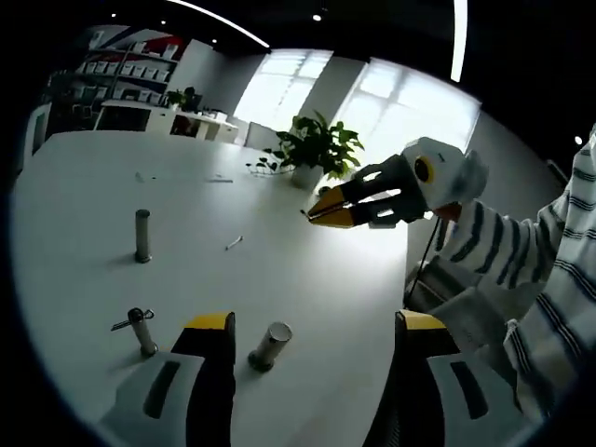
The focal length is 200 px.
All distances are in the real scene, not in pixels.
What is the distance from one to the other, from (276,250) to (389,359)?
26.8 centimetres

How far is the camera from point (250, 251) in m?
0.318

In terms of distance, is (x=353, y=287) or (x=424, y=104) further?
(x=424, y=104)

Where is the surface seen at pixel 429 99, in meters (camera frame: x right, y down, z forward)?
(1.537, -1.687, 1.831)

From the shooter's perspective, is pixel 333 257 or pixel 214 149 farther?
pixel 214 149

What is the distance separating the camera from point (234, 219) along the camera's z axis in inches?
14.92

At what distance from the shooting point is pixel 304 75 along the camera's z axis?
2.724m

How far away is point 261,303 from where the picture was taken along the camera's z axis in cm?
23.5

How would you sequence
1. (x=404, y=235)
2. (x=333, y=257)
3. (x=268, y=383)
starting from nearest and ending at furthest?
(x=268, y=383) → (x=333, y=257) → (x=404, y=235)

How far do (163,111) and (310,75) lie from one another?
242.4 centimetres

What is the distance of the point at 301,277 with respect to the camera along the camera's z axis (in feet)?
1.055

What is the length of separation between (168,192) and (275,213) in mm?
270

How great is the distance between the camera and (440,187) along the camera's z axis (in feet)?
0.493

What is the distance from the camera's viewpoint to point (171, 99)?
6.273 feet

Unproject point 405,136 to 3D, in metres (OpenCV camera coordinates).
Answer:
(1.179, -1.160, 2.105)

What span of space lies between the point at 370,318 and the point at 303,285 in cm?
13.0

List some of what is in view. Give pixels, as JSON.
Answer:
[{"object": "white ceiling light strip", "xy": [459, 36]}]

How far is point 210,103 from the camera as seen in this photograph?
395.7cm
